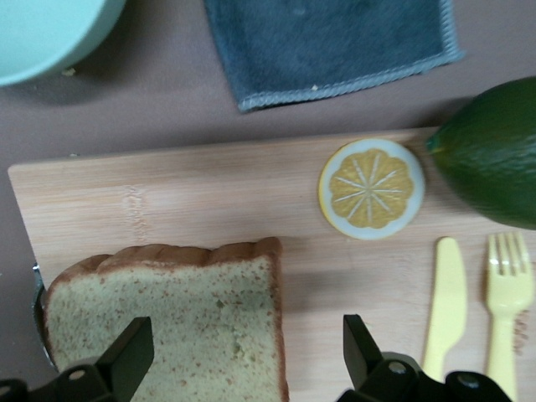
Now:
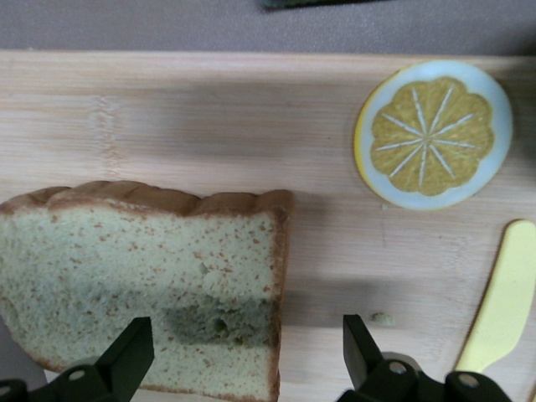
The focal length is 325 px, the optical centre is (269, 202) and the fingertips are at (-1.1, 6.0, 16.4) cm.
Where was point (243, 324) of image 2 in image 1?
[254, 344]
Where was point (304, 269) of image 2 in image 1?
[296, 294]
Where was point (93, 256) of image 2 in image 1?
[133, 306]
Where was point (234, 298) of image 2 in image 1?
[246, 324]
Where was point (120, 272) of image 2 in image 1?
[155, 316]
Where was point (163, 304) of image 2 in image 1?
[191, 337]
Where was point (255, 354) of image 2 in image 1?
[267, 367]
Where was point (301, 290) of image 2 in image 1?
[295, 311]
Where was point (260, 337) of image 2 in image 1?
[269, 352]
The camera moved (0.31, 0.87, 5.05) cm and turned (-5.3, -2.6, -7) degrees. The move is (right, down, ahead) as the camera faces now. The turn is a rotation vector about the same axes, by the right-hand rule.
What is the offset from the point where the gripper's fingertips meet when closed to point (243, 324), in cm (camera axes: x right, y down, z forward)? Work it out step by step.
Match in image 1: (254, 344)
Lens distortion: small
Without the rotation = (254, 344) rotated by (5.3, 2.6, 7) degrees = (254, 307)
Shift in y = 307 − 324 = -17 px
Pixels from centre = 307 − 202 = 105 px
Depth = (focal length × move down − pixels from centre × move ahead) ÷ shift = (325 × 0.87 − 105 × 5.05) ÷ (-17) = (282.75 − 530.25) ÷ (-17) = -247.5 ÷ (-17) = 14.6 cm
Right of the camera = (x − centre x) × depth ÷ focal length = (243 − 269) × 14.6 ÷ 325 = -1.2 cm
Down from the camera = (y − centre y) × depth ÷ focal length = (324 − 202) × 14.6 ÷ 325 = 5.5 cm
From the fingertips = (right, down, depth) − fingertips = (-1.2, 5.5, 14.6) − (-1.1, 6.0, 16.4) = (-0.1, -0.5, -1.8) cm
Is that point where the fingertips would close? yes
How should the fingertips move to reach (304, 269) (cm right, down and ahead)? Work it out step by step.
Match in image 1: (296, 294)
Lens distortion: small
Without the rotation = (296, 294) rotated by (5.3, 2.6, 7) degrees = (301, 266)
Shift in x = 301 − 304 = -3 px, too small to triangulate
Depth ≈ 15.7 cm
Right of the camera = (x − centre x) × depth ÷ focal length = (304 − 269) × 15.7 ÷ 325 = 1.7 cm
Down from the camera = (y − centre y) × depth ÷ focal length = (269 − 202) × 15.7 ÷ 325 = 3.2 cm
From the fingertips = (right, down, depth) − fingertips = (1.7, 3.2, 15.7) − (-1.1, 6.0, 16.4) = (2.8, -2.8, -0.7) cm
Is that point where the fingertips would close? no
